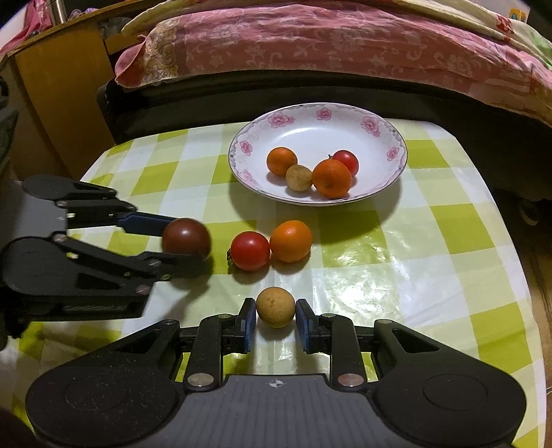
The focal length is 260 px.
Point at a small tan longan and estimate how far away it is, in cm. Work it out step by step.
Position in the image: (276, 307)
Edge pixels: (275, 286), (275, 328)
Apparent size = 328 - 286 = 42 px
Real size ≈ 2.3 cm
Distance from the camera = focal length · real size / apparent size = 260 · 2.3 / 42 = 14.2 cm
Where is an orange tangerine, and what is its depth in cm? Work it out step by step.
Position in the image: (291, 241)
Edge pixels: (271, 248), (312, 234)
Apparent size = √((312 - 271)² + (248 - 234)²) = 43 px
Real size ≈ 3.3 cm
Distance from the camera = focal length · real size / apparent size = 260 · 3.3 / 43 = 20.0 cm
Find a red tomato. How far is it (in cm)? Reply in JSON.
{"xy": [346, 161], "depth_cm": 21.8}
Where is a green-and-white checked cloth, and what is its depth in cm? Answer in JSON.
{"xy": [431, 241], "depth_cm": 19.0}
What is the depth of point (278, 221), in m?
0.227
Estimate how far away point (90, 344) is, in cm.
16.7
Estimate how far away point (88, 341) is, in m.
0.168
